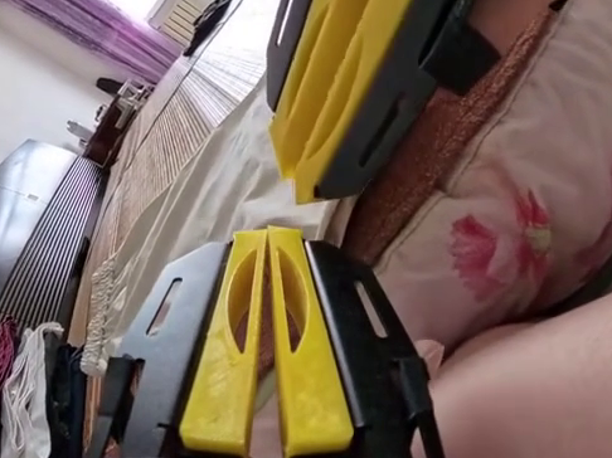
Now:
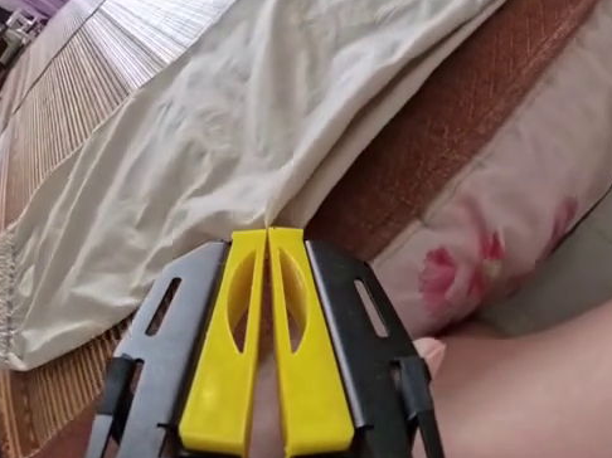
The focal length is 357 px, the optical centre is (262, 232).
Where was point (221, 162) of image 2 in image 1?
[269, 170]
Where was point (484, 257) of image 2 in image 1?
[525, 224]
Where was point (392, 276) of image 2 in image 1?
[416, 253]
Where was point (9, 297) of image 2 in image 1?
[105, 312]
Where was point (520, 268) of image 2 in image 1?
[583, 239]
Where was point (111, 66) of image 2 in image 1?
[202, 116]
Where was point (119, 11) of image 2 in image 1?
[207, 68]
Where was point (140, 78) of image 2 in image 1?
[221, 119]
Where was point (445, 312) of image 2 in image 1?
[497, 292]
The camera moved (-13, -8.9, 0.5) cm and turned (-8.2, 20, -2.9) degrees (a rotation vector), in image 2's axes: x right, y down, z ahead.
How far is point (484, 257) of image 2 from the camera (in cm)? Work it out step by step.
Same point in image 1: (525, 224)
Lens distortion: too large to triangulate
Estimated depth ≈ 43.5 cm
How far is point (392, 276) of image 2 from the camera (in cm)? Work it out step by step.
Same point in image 1: (416, 253)
Lens distortion: too large to triangulate
Estimated depth ≈ 44.2 cm
